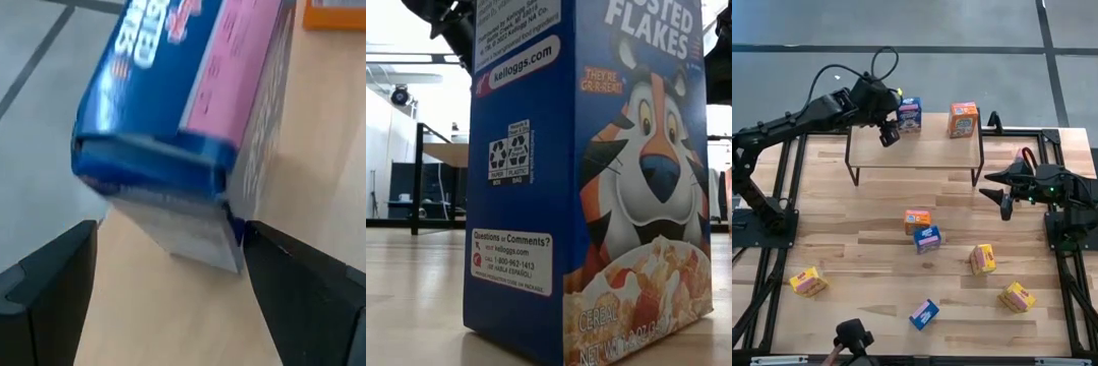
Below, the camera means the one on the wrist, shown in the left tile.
I need to know whether the blue box at <184, 110> is less than 3 cm from the hand's fingertips. True or false?
False.

